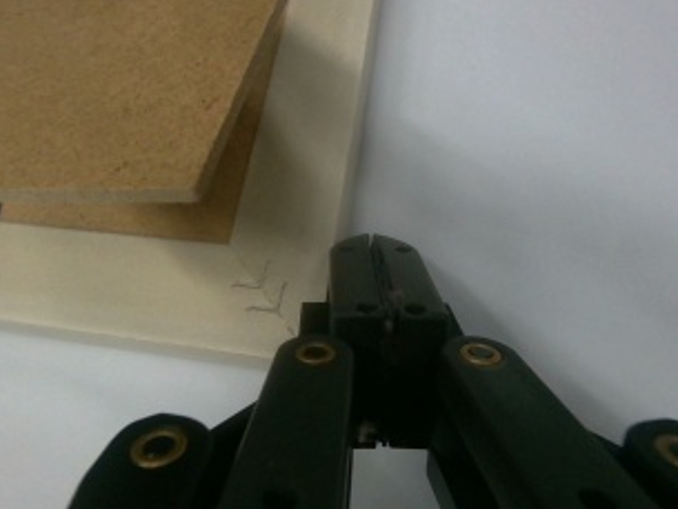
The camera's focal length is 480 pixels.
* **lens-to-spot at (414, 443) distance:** 8.3 centimeters
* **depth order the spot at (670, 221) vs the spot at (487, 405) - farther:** the spot at (670, 221)
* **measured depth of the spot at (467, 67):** 16.4 centimeters
